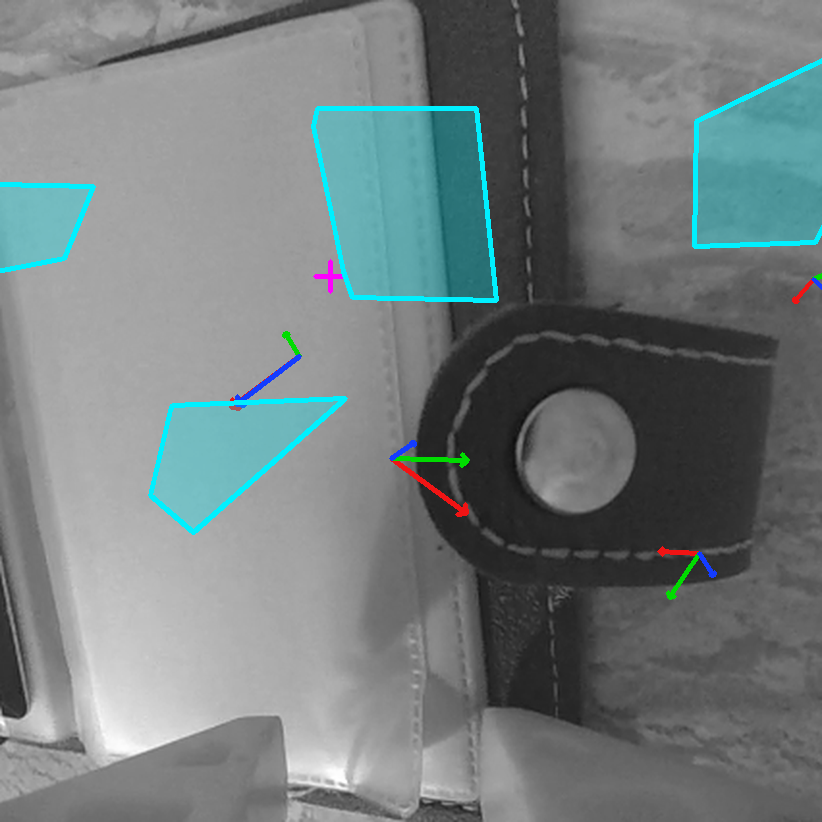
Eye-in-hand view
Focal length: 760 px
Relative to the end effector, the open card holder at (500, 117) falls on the right.
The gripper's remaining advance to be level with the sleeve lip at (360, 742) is one centimetre.
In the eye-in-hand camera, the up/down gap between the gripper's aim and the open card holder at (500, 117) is seven centimetres up.
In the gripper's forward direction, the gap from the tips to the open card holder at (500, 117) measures two centimetres.
